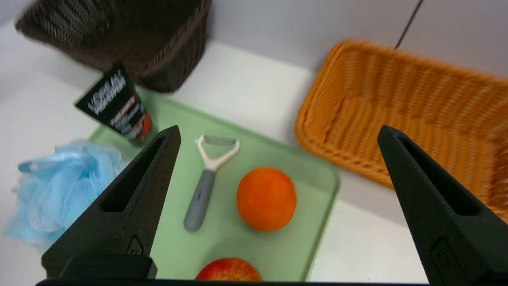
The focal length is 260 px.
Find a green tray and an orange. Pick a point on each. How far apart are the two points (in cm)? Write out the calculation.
Green tray: pixel (279, 251), depth ≈ 31.9 cm
Orange: pixel (267, 194), depth ≈ 28.2 cm
Offset across the image ≈ 8.1 cm
Depth offset = 31.9 - 28.2 = 3.7 cm
Straight-line distance = √(offset across the image² + depth offset²) = √(8.1² + 3.7²) = 8.9 cm
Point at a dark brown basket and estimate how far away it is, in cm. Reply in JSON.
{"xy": [145, 34], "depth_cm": 52.3}
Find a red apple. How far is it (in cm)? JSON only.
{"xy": [231, 269], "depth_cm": 25.2}
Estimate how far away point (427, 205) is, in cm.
8.1
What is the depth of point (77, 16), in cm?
49.1
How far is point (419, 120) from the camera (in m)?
0.39
